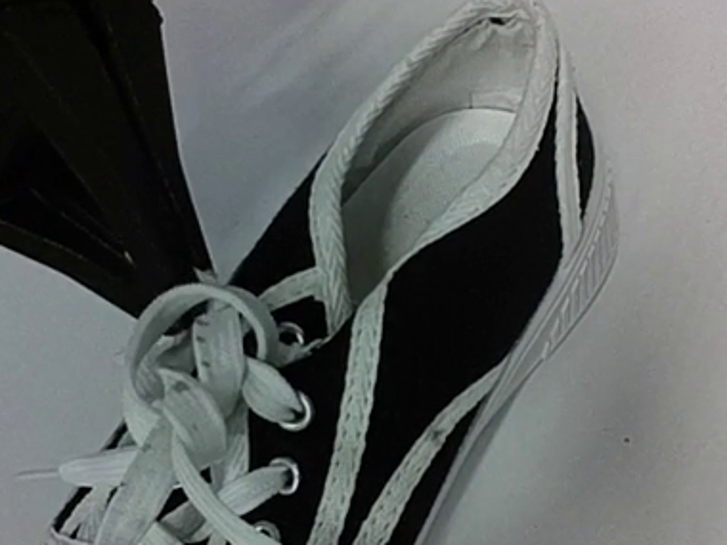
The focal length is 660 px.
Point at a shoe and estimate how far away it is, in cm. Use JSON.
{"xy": [312, 398], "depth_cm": 13.0}
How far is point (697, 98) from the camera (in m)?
0.228
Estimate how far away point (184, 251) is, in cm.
14.2
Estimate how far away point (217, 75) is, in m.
0.293
